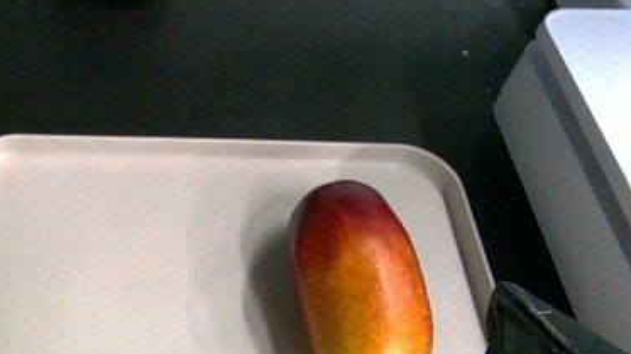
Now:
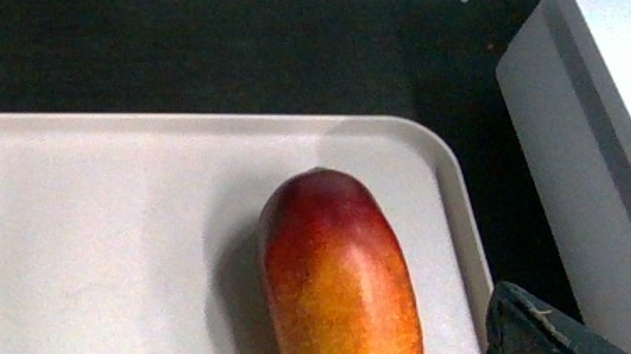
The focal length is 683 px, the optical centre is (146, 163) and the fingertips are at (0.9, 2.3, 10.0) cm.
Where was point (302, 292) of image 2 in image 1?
[328, 273]
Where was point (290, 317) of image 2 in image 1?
[317, 295]
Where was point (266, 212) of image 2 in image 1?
[295, 214]
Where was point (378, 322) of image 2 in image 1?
[393, 297]
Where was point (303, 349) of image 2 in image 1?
[329, 320]
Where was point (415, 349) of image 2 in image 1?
[425, 322]
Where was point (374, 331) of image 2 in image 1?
[390, 303]
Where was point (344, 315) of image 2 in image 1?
[364, 290]
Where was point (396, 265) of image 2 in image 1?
[408, 253]
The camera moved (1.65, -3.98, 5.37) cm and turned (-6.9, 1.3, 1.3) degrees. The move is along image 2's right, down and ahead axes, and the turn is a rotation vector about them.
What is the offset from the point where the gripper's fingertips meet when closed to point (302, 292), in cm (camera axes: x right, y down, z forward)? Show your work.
Same point in image 1: (328, 273)
Lens distortion: small
Without the rotation = (328, 273) rotated by (6.9, -1.3, -1.3) degrees = (311, 186)
Parallax in y = 186 - 292 = -106 px
Pixels from centre = 186 - 163 = 23 px
Depth = (focal length · move down - pixels from centre · move ahead) / parallax = (683 · (-3.98) - 23 · 5.37) / (-106) = (-2718.34 - 123.51) / (-106) = -2841.85 / (-106) = 26.8 cm
Right of the camera = (x - centre x) · depth / focal length = (302 - 146) · 26.8 / 683 = 6.1 cm
Down from the camera = (y - centre y) · depth / focal length = (292 - 163) · 26.8 / 683 = 5.1 cm
Offset = (right, down, depth) - fingertips = (6.1, 5.1, 26.8) - (0.9, 2.3, 10.0) = (5.2, 2.8, 16.8) cm
Would closing now pinch that exact spot? no
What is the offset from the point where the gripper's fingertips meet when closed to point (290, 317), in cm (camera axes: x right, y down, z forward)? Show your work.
Same point in image 1: (317, 295)
Lens distortion: small
Without the rotation = (317, 295) rotated by (6.9, -1.3, -1.3) degrees = (300, 207)
Parallax in y = 207 - 317 = -110 px
Pixels from centre = 207 - 163 = 44 px
Depth = (focal length · move down - pixels from centre · move ahead) / parallax = (683 · (-3.98) - 44 · 5.37) / (-110) = (-2718.34 - 236.28) / (-110) = -2954.62 / (-110) = 26.9 cm
Right of the camera = (x - centre x) · depth / focal length = (290 - 146) · 26.9 / 683 = 5.7 cm
Down from the camera = (y - centre y) · depth / focal length = (317 - 163) · 26.9 / 683 = 6.1 cm
Offset = (right, down, depth) - fingertips = (5.7, 6.1, 26.9) - (0.9, 2.3, 10.0) = (4.8, 3.8, 16.9) cm
Would closing now pinch that exact spot? no
